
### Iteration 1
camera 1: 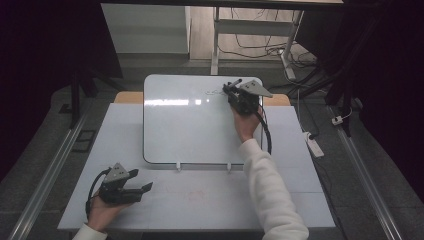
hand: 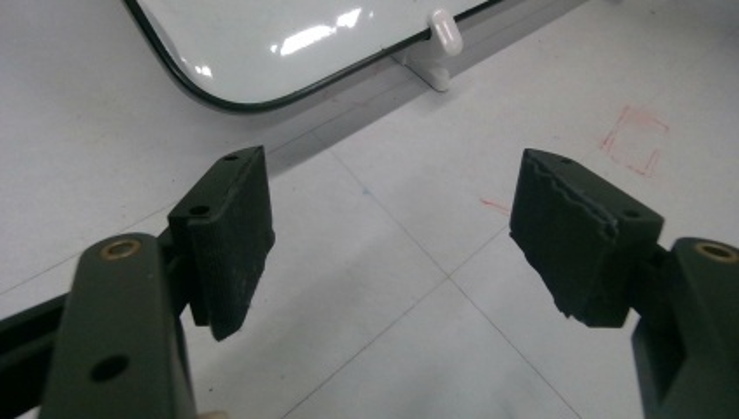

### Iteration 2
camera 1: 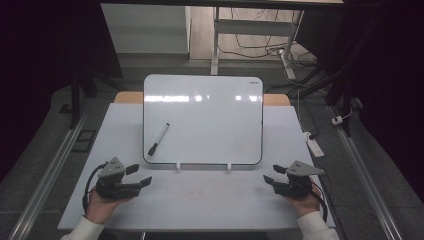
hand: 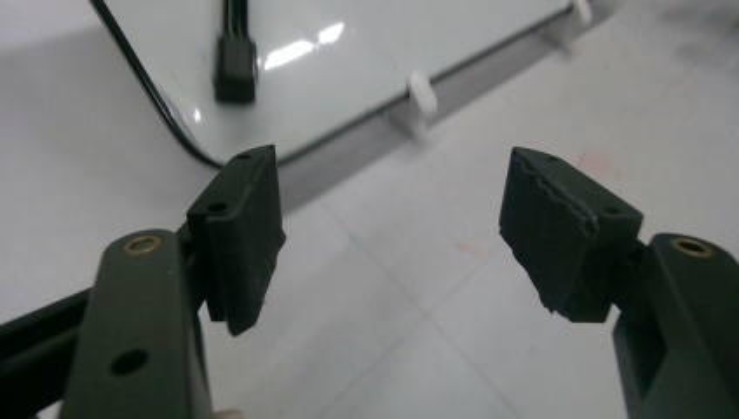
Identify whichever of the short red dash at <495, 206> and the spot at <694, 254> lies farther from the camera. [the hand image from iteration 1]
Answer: short red dash at <495, 206>
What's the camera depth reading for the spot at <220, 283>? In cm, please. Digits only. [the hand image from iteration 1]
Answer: 7.9
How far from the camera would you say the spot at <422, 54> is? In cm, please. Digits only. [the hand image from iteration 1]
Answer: 19.3
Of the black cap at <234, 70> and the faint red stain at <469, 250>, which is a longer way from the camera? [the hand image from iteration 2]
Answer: faint red stain
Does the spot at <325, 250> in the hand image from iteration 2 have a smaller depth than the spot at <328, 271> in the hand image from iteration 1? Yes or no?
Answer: No.
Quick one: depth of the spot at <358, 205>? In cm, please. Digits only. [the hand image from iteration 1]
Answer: 16.2
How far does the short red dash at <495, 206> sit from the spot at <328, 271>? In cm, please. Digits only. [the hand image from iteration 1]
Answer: 7.9
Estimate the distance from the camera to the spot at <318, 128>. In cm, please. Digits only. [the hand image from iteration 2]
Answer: 17.6
